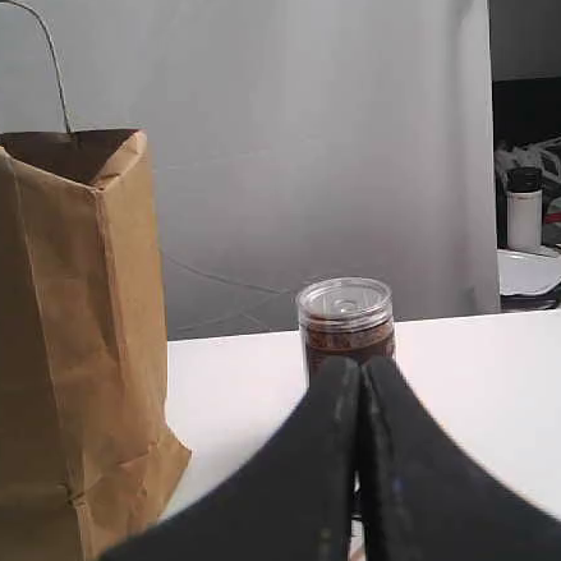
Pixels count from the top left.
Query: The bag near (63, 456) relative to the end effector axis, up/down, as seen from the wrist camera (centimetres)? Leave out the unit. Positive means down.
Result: 17.0
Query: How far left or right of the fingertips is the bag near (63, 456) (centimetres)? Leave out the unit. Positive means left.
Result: 17.1
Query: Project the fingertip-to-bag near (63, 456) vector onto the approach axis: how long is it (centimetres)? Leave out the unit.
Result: 21.5
